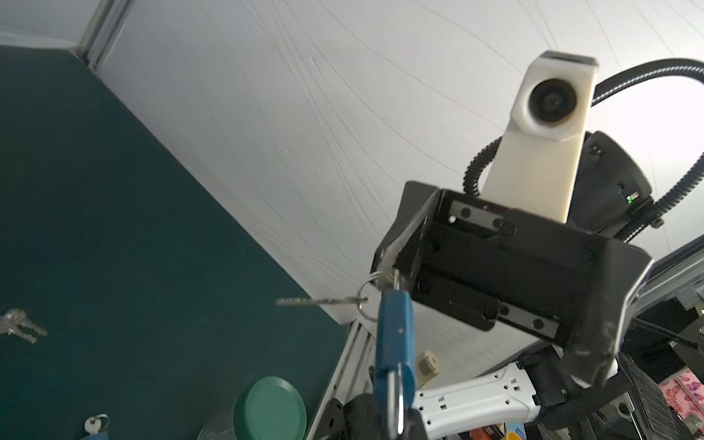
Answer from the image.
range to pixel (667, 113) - 54.1 cm
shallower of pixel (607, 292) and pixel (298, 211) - pixel (607, 292)
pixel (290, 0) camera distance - 65.2 cm
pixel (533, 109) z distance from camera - 17.9 cm
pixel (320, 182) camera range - 73.5 cm
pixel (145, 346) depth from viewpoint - 47.6 cm
